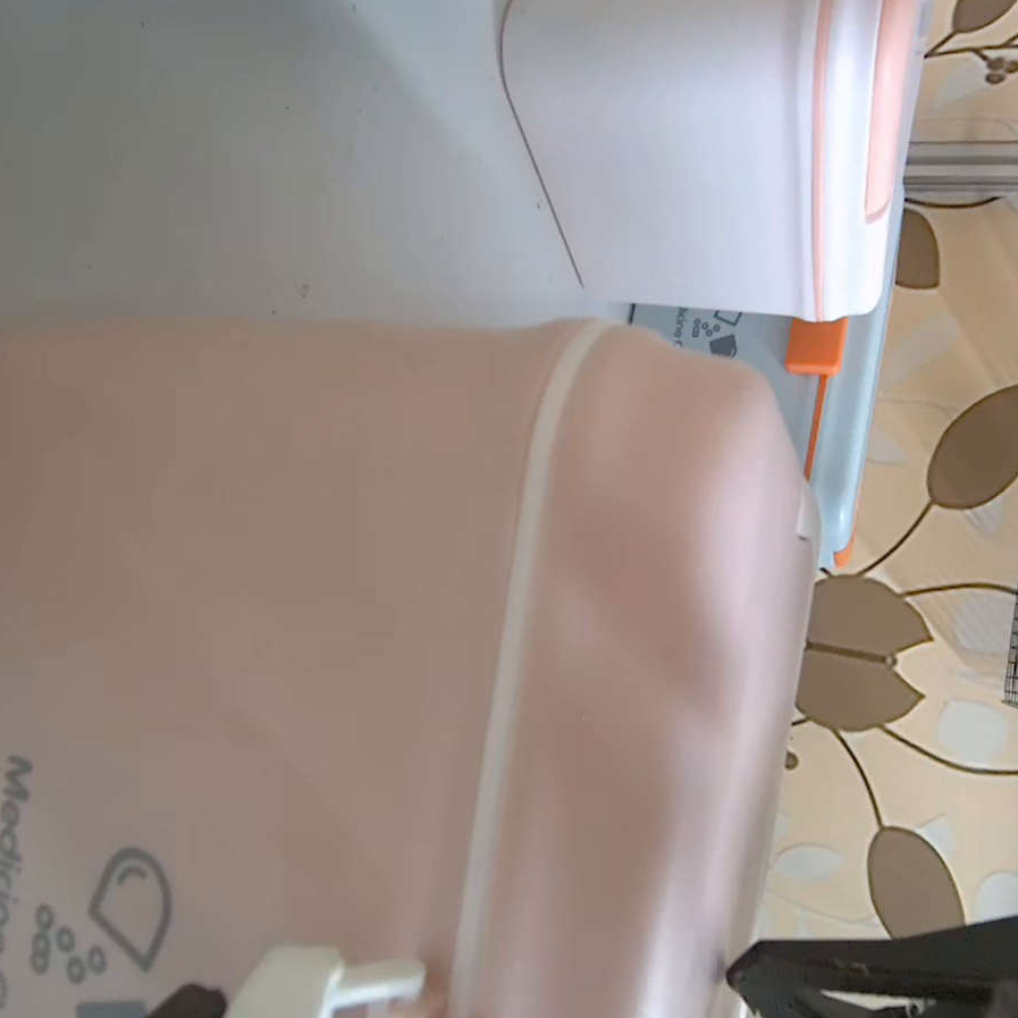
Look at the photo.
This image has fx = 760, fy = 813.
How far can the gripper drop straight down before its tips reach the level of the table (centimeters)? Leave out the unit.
14.8

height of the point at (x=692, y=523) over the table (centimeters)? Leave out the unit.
14.7

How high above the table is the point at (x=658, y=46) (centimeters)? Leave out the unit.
6.9

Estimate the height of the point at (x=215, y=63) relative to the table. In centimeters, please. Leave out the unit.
0.0

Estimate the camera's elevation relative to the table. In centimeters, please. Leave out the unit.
17.0

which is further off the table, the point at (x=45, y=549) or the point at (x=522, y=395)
point at (x=522, y=395)

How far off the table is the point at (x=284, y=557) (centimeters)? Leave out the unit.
8.5

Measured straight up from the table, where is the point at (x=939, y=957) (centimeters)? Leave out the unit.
20.0

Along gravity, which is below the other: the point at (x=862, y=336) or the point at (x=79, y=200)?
point at (x=79, y=200)

